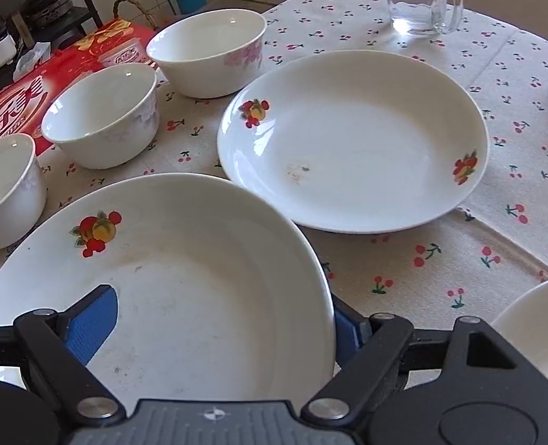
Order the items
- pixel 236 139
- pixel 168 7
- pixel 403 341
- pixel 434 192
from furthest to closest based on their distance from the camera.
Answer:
pixel 168 7 > pixel 236 139 > pixel 434 192 > pixel 403 341

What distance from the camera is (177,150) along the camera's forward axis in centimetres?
31.6

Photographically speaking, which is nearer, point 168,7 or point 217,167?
point 217,167

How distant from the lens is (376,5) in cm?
42.4

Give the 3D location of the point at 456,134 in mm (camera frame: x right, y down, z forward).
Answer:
(128, -59, 248)

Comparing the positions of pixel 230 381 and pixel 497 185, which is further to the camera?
pixel 497 185

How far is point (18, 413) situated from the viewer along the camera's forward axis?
48mm

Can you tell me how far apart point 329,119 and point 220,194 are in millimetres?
175

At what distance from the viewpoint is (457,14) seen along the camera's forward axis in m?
0.30

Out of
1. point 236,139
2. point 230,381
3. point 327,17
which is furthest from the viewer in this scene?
point 327,17

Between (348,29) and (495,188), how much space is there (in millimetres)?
254

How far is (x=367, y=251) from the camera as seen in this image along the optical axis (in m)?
0.23

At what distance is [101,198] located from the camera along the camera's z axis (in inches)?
6.80

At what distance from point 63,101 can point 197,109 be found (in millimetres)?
129

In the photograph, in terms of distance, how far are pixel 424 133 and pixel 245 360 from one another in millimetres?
217

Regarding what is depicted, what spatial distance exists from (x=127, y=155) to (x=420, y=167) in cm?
22.6

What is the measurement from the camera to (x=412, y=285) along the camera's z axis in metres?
0.21

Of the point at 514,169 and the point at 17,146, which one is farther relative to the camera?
the point at 17,146

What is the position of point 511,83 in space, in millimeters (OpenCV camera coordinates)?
(227, -123, 300)

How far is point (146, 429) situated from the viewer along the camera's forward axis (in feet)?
0.17

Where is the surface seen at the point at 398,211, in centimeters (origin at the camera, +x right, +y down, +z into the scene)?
(7.9, -0.6, 23.9)

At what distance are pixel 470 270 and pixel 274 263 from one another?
0.13m

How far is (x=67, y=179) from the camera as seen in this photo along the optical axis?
318 millimetres
